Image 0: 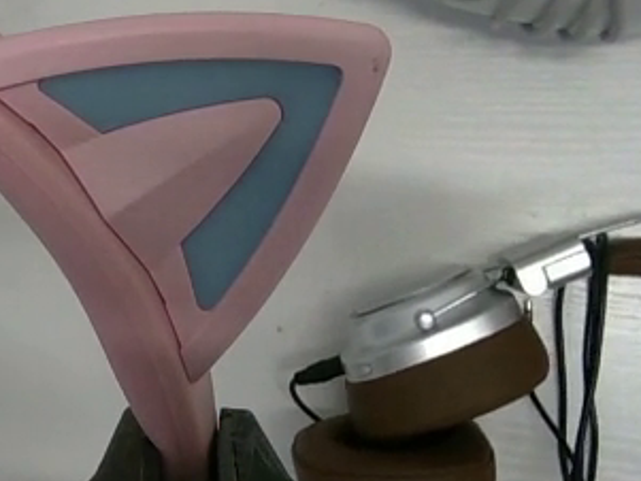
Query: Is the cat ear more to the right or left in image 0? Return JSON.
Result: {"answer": "left"}
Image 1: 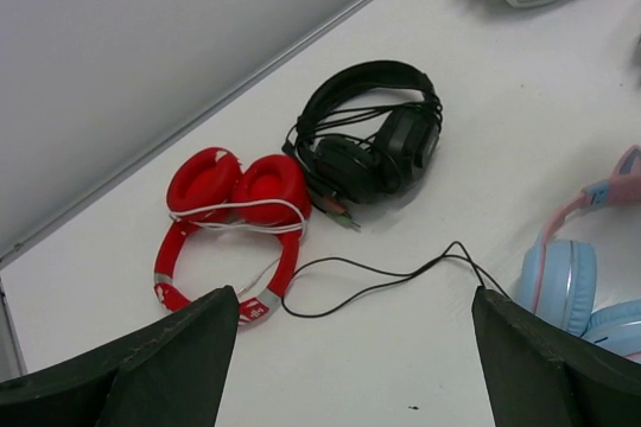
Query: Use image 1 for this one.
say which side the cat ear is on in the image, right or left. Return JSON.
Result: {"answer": "right"}
